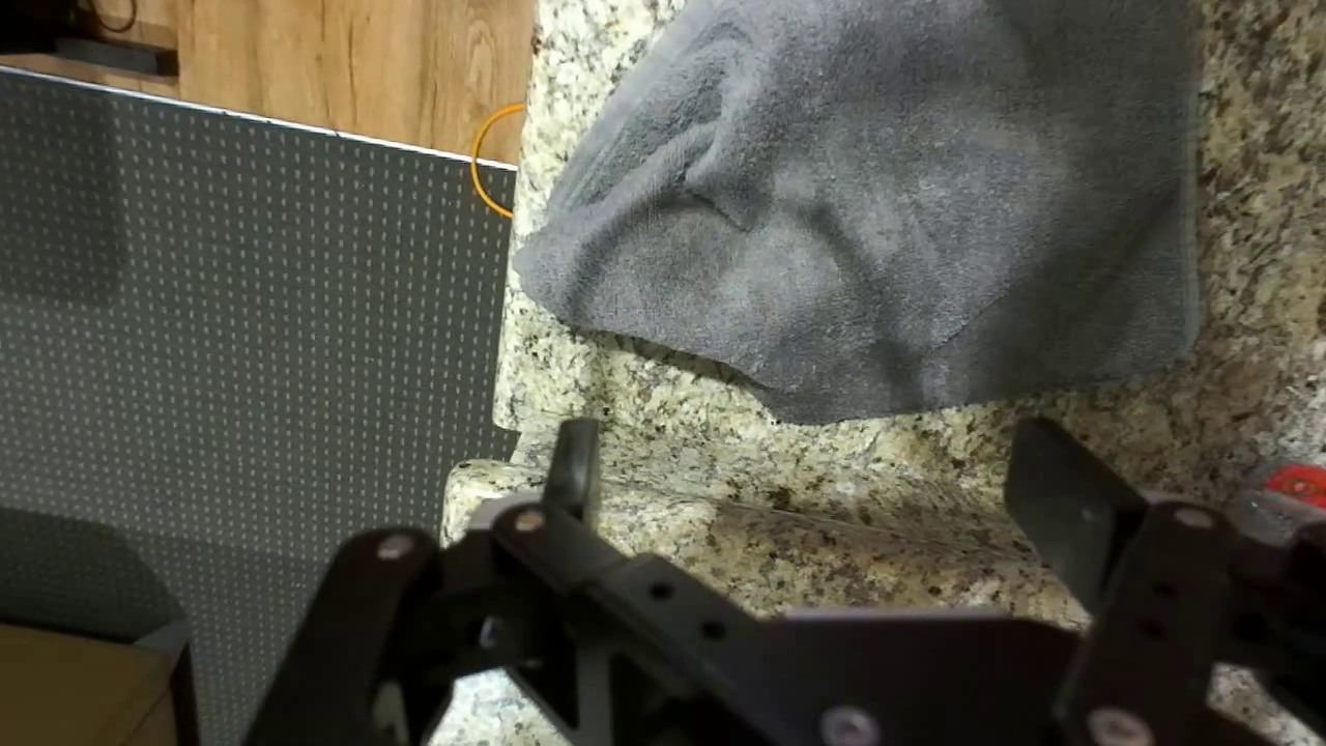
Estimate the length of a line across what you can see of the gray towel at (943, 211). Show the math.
Physical span ≈ 38.2 cm
Edges: (548, 211), (1193, 211)
Span in the image = 1193 - 548 = 645 px
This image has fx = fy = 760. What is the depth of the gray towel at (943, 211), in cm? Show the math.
Distance = focal length * physical span / span in the image = 760 * 38.2 / 645 = 45.0 cm
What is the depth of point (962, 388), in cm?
49.9
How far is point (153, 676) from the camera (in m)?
1.66
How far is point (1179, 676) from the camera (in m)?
0.08
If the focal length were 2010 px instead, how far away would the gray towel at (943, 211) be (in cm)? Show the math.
Distance = focal length * physical span / span in the image = 2010 * 38.2 / 645 = 119.0 cm
